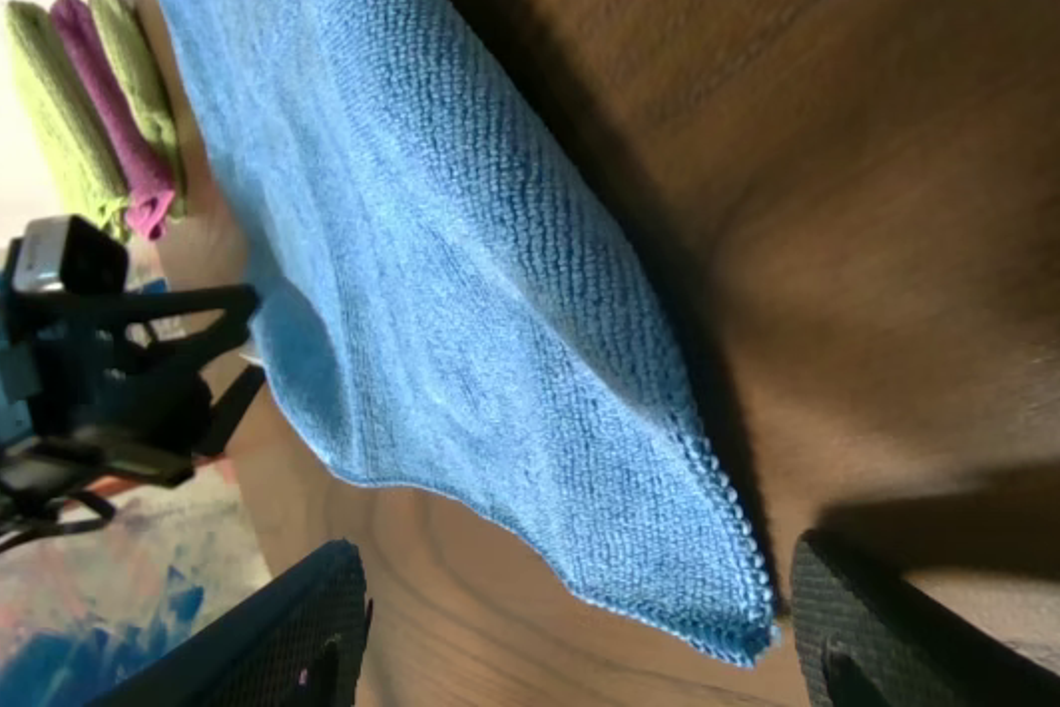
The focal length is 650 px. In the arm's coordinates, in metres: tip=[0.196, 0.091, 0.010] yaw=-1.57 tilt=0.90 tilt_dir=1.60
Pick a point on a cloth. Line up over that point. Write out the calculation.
Cloth: pixel (469, 349)
Spot straight below the gripper: (681, 513)
Error right in the picture ≈ -0.062 m
Error up in the picture ≈ 0.008 m
Picture right, in the arm's axes = (cos(yaw), sin(yaw)) = (cos(-1.57), sin(-1.57)) = (0.001, -1.000)
Picture up, in the arm's axes = (-sin(yaw), cos(yaw)) = (1.000, 0.001)
Move = error right × picture right + error up × picture up = -0.062 × (0.001, -1.000) + 0.008 × (1.000, 0.001) = (0.008, 0.062) m
New position = tip + move = (0.196, 0.091) + (0.008, 0.062) = (0.204, 0.153) m
Distance to move = √(0.008² + 0.062²) = 0.063 m
Lined up already (within 0.02 m)? 0.063 ≥ 0.02, so no
